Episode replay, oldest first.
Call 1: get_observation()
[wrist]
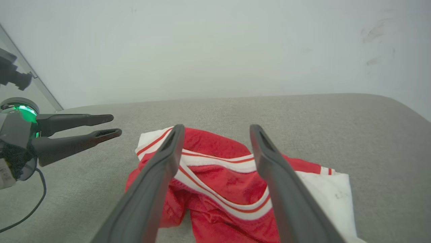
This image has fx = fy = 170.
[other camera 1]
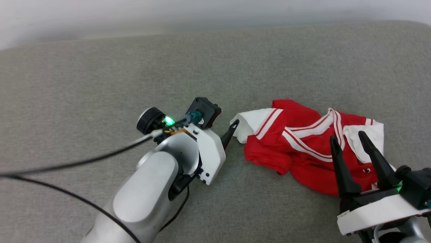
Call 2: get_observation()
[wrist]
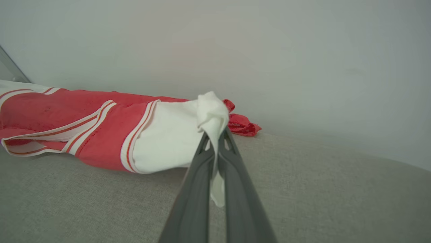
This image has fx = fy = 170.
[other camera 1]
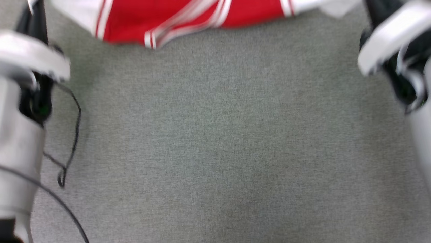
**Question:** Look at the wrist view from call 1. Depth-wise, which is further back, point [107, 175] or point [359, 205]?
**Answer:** The farther one is point [107, 175].

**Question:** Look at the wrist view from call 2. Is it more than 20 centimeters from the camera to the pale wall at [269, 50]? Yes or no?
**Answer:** yes

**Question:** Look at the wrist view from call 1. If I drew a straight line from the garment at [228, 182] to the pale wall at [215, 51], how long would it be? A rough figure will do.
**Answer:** 49 centimeters or so.

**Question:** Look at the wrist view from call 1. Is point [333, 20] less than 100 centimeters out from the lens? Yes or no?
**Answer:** yes

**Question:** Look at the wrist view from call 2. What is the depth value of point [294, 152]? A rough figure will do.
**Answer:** The depth is 25 centimeters.

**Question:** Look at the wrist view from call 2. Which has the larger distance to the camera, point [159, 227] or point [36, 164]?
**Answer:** Looks like point [36, 164].

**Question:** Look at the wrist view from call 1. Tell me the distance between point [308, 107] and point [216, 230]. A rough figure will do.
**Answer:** About 32 centimeters, straight-line.

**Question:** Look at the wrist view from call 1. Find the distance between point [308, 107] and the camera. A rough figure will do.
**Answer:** Maybe 37 centimeters.

